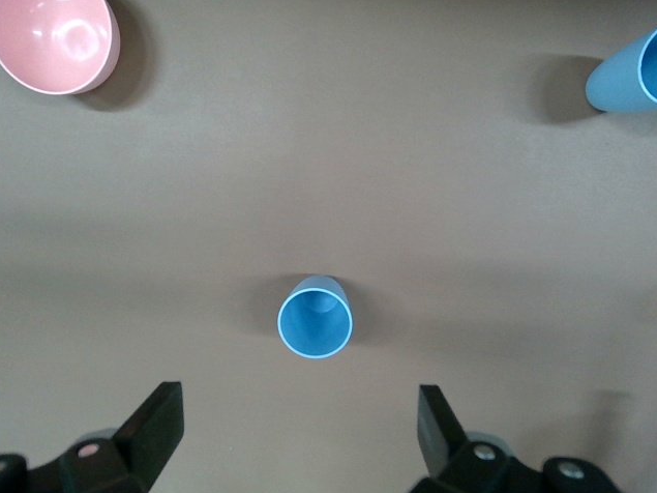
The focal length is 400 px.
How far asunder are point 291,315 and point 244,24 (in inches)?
13.55

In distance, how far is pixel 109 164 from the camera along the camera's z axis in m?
0.502

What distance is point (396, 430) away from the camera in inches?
21.89

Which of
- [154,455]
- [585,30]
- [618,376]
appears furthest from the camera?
[618,376]

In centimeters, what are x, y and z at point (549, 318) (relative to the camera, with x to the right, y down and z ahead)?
(28.9, 9.4, 51.7)

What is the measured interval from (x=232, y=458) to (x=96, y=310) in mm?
283

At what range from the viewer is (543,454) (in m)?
0.554

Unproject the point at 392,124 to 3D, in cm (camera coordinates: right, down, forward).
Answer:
(7.7, -14.6, 48.0)

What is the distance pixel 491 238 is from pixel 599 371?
23.8 cm

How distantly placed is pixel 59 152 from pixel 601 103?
0.650 metres

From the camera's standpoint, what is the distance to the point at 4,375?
56.2 cm

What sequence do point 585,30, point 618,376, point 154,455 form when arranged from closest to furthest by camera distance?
point 154,455, point 585,30, point 618,376

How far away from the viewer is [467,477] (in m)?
0.094

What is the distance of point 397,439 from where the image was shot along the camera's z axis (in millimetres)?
559

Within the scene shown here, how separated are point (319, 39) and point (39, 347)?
0.552 m

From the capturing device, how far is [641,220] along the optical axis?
19.25 inches

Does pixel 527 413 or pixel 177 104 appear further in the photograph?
pixel 527 413

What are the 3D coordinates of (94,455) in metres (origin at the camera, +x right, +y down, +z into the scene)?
(-0.061, 0.054, 0.103)

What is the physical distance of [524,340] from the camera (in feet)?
1.718

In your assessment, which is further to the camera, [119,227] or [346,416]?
[346,416]

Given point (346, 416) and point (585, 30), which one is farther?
point (346, 416)

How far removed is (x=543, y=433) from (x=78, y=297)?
2.178 ft

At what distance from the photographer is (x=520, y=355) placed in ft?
1.732
